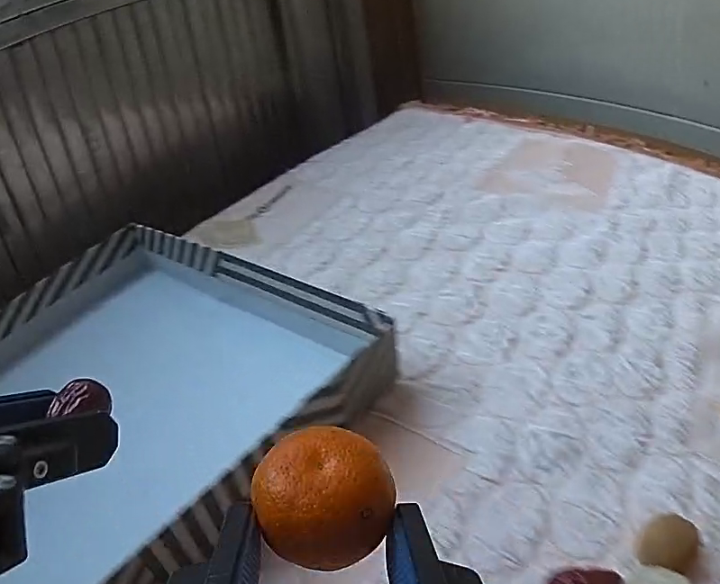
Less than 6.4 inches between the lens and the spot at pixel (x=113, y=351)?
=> No
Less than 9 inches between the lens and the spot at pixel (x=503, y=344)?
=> No
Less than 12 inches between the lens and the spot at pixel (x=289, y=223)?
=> No
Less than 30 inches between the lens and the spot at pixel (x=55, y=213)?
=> Yes
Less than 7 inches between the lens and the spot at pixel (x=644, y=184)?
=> No
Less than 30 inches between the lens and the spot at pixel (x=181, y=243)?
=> Yes
